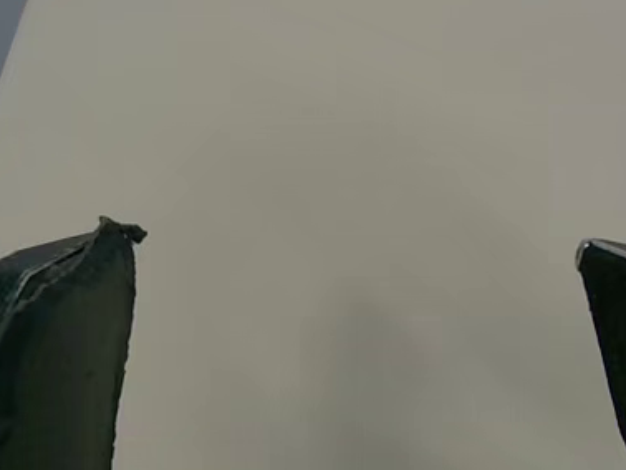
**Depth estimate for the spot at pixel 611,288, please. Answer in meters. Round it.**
0.09 meters

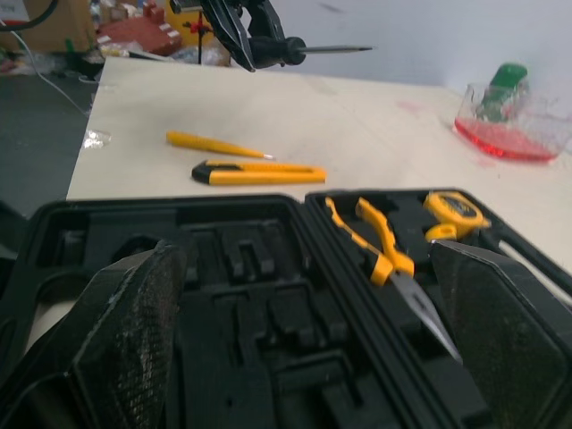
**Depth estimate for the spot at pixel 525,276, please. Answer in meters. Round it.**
0.07 meters

